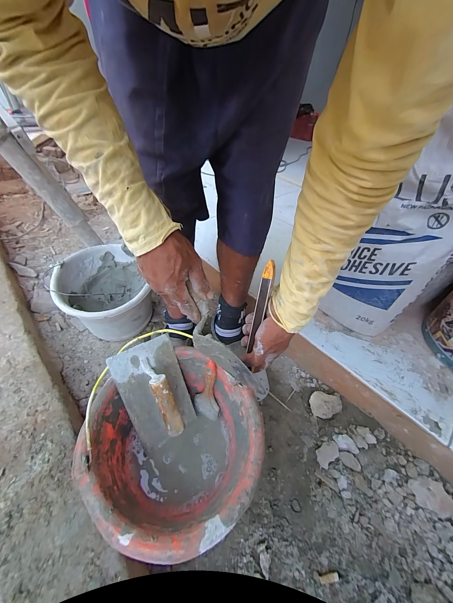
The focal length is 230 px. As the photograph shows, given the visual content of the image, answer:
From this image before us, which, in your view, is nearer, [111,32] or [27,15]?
[27,15]

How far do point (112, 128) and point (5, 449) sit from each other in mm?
549

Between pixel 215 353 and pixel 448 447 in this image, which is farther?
pixel 448 447

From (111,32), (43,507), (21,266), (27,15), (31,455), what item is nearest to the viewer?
(27,15)

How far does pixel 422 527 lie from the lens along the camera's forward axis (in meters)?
0.437

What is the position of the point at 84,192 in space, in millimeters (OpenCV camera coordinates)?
(-872, -674, 1388)

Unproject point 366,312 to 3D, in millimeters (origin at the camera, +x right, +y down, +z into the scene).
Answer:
(341, 27, 551)

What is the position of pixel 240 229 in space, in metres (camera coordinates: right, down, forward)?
(0.029, -0.147, 0.460)

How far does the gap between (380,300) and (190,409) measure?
496 mm

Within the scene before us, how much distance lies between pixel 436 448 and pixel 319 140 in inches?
24.22

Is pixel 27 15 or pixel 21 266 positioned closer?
pixel 27 15

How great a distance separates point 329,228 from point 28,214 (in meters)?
1.436

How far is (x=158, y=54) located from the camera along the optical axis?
31.9 cm

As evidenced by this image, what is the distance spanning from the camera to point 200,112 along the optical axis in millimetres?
364

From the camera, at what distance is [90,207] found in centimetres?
125.5

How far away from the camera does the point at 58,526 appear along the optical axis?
1.103ft

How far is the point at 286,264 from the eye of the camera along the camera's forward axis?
0.339 meters

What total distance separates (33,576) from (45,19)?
0.643 m

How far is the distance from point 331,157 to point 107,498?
1.614ft

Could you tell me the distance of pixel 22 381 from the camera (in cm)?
47.9

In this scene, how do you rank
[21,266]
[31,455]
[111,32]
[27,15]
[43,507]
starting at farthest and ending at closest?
[21,266] > [31,455] > [43,507] > [111,32] > [27,15]

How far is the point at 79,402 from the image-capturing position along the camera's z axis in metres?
0.538

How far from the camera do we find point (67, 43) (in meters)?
0.224
